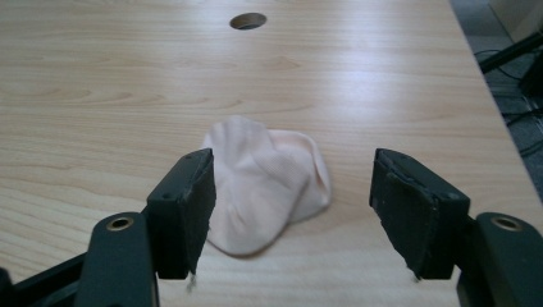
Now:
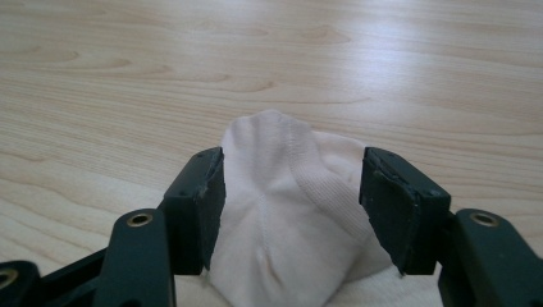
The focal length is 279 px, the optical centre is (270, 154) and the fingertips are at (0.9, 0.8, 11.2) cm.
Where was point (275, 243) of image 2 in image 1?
[241, 201]
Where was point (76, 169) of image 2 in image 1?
[96, 172]
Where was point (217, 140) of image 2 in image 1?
[200, 143]
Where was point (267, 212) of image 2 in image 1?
[235, 183]
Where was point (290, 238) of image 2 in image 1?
[252, 197]
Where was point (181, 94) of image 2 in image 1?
[172, 114]
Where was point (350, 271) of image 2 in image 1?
[292, 214]
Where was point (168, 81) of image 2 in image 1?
[161, 105]
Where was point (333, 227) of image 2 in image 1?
[280, 187]
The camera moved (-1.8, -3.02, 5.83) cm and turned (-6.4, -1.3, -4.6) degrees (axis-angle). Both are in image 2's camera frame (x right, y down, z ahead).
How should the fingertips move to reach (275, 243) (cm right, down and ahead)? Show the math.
Same point in image 1: (241, 201)
Lens distortion: small
Corrected for the turn = (241, 201) rotated by (6.4, 1.3, 4.6) degrees = (245, 167)
Disparity in y = 167 - 243 = -76 px
Pixels from centre = 167 - 154 = 13 px
Depth = (focal length × move down - pixels from centre × move ahead) / disparity = (279 × (-3.02) - 13 × 5.83) / (-76) = (-842.58 - 75.79) / (-76) = -918.37 / (-76) = 12.1 cm
Right of the camera = (x - centre x) × depth / focal length = (275 - 270) × 12.1 / 279 = 0.2 cm
Down from the camera = (y - centre y) × depth / focal length = (243 - 154) × 12.1 / 279 = 3.9 cm
Offset = (right, down, depth) - fingertips = (0.2, 3.9, 12.1) - (0.9, 0.8, 11.2) = (-0.7, 3.1, 0.9) cm
Is that point where the fingertips would close? no
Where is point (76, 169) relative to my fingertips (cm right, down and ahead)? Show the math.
Same point in image 1: (96, 172)
Lens distortion: small
Corrected for the turn = (96, 172) rotated by (6.4, 1.3, 4.6) degrees = (105, 127)
Disparity in y = 127 - 169 = -42 px
Pixels from centre = 127 - 154 = -27 px
Depth = (focal length × move down - pixels from centre × move ahead) / disparity = (279 × (-3.02) - (-27) × 5.83) / (-42) = (-842.58 - (-157.41)) / (-42) = -685.17 / (-42) = 16.3 cm
Right of the camera ≈ -11.5 cm
Down from the camera ≈ 0.9 cm
Offset = (right, down, depth) - fingertips = (-11.5, 0.9, 16.3) - (0.9, 0.8, 11.2) = (-12.4, 0.1, 5.1) cm
Is that point where the fingertips would close? no
